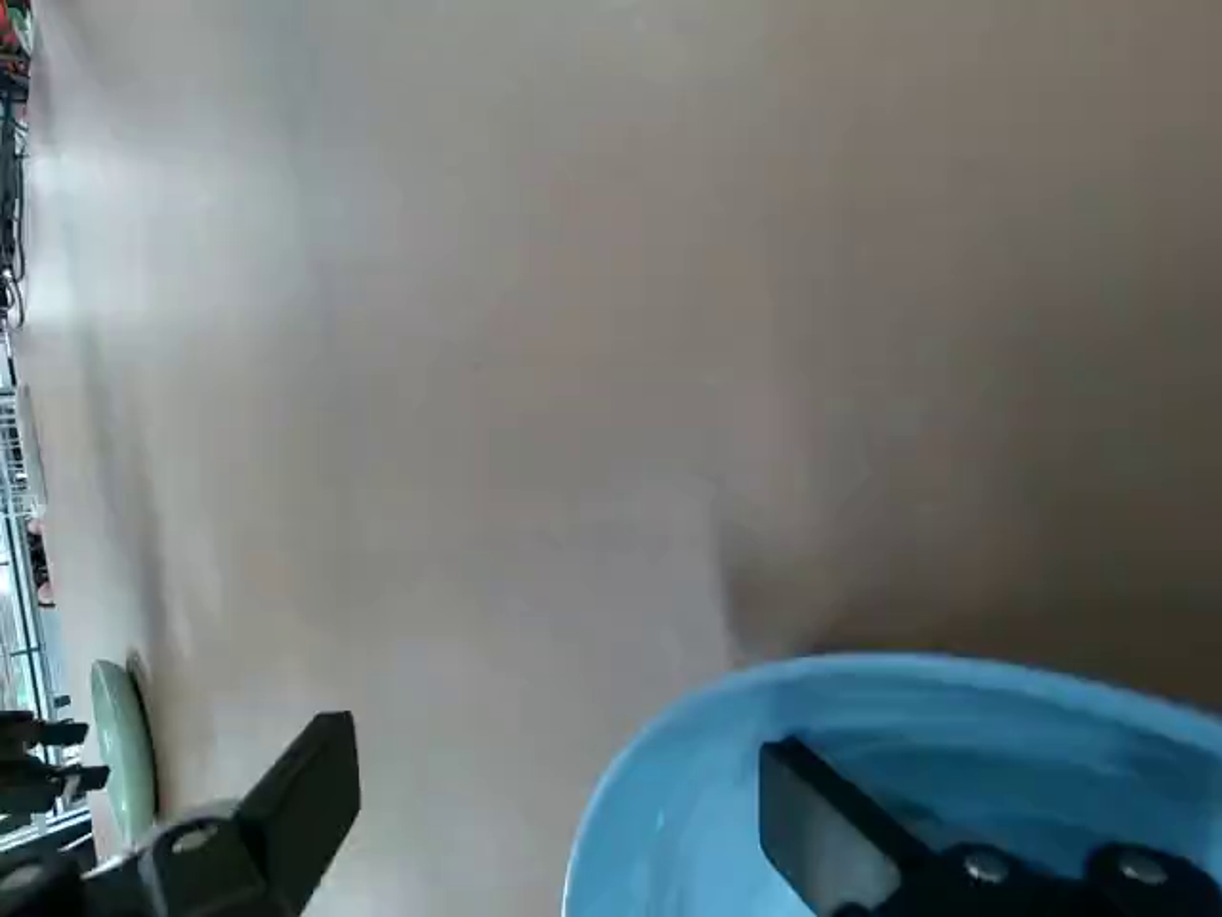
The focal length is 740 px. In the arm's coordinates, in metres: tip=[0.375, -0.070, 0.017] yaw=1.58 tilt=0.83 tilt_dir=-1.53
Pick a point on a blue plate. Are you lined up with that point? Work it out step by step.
Blue plate: at (1045, 765)
Going straight down, the gripper lands at: (652, 686)
Offset right in the picture ≈ 0.083 m
Offset up in the picture ≈ 0.016 m (measured parallel to the ground, though from here the point appears below the landing spot)
Picture right, in the arm's axes = (cos(yaw), sin(yaw)) = (cos(1.58), sin(1.58)) = (-0.009, 1.000)
Picture up, in the arm's axes = (-sin(yaw), cos(yaw)) = (-1.000, -0.009)
Move = offset right · picture right + offset up · picture up = 0.083 · (-0.009, 1.000) + 0.016 · (-1.000, -0.009) = (-0.017, 0.083) m
New position = tip + move = (0.375, -0.070) + (-0.017, 0.083) = (0.358, 0.013) m
Distance to move = √((-0.017)² + 0.083²) = 0.085 m
Lined up (within 0.02 m)? 0.085 ≥ 0.02, so no
